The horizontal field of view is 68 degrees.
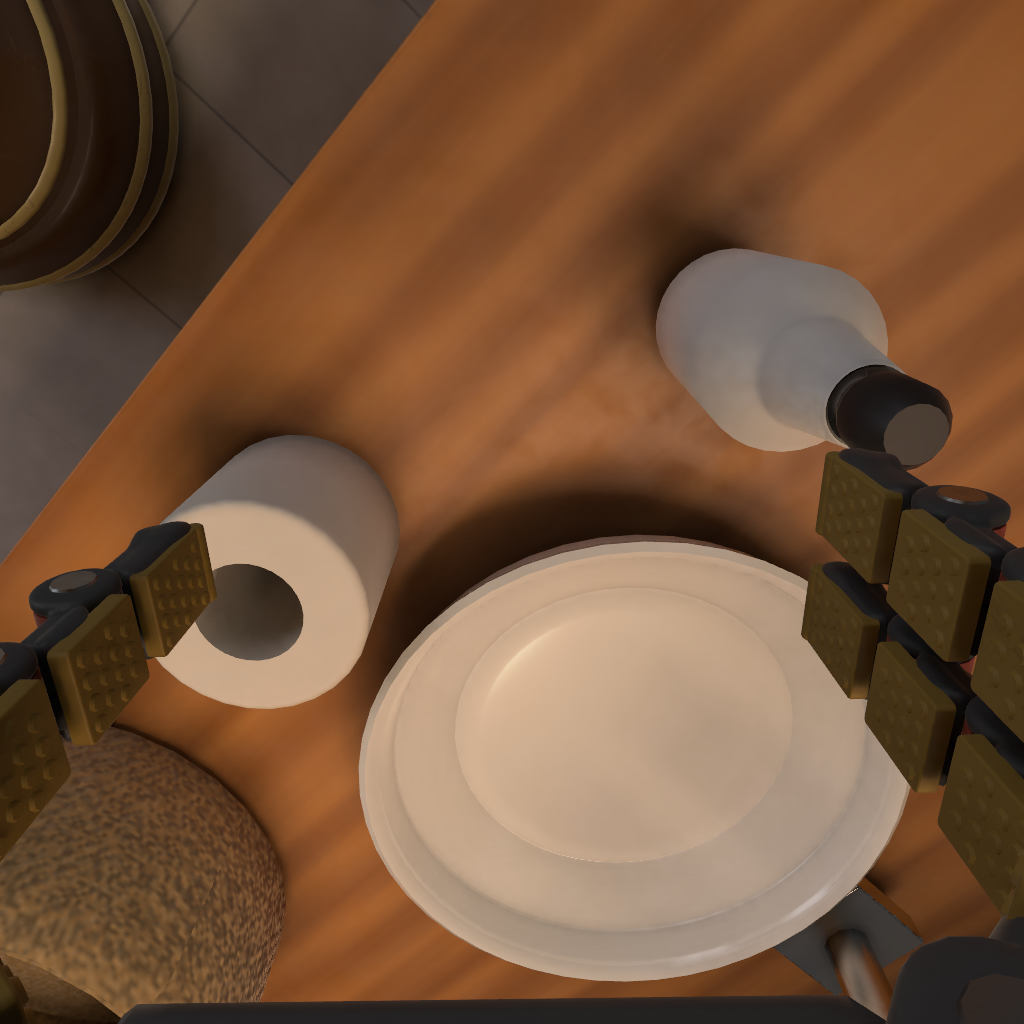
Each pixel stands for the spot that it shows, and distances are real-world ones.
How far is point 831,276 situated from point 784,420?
5.5 centimetres

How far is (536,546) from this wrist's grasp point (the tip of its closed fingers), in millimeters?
252

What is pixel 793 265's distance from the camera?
0.862 ft

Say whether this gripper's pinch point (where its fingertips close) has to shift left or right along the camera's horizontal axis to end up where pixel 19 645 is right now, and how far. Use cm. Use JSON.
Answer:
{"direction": "left", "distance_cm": 7.7}

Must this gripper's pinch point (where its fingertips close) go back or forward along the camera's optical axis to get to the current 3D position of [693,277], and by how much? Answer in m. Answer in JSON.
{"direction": "forward", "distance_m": 0.157}

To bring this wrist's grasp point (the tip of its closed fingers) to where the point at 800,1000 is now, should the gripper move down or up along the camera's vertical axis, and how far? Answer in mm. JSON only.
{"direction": "down", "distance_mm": 25}

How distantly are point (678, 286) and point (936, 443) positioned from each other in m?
0.172

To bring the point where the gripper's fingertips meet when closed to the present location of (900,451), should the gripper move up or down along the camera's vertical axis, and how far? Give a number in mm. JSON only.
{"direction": "up", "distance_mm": 24}

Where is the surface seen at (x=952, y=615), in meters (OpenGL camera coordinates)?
(0.067, -0.016, -0.115)

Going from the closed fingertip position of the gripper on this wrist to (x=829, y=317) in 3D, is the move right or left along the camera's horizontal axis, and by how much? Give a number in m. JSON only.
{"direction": "right", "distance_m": 0.104}

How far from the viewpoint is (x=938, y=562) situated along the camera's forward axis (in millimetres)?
118

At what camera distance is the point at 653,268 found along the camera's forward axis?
364mm

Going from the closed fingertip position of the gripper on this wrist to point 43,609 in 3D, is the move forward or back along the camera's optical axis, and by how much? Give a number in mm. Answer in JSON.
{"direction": "back", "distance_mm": 37}

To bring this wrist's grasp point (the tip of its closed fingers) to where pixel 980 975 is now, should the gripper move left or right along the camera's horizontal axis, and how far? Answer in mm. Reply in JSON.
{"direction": "right", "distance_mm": 32}

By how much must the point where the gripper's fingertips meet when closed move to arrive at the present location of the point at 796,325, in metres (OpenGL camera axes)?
(0.093, 0.070, -0.079)

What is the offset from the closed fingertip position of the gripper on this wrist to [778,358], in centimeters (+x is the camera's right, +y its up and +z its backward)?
(8.6, 5.8, -7.5)

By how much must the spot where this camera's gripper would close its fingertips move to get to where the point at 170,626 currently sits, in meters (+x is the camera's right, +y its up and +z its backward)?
(-0.067, -0.014, 0.018)

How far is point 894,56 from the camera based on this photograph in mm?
330

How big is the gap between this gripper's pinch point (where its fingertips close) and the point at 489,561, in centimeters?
25.6

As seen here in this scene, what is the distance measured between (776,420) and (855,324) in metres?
0.039
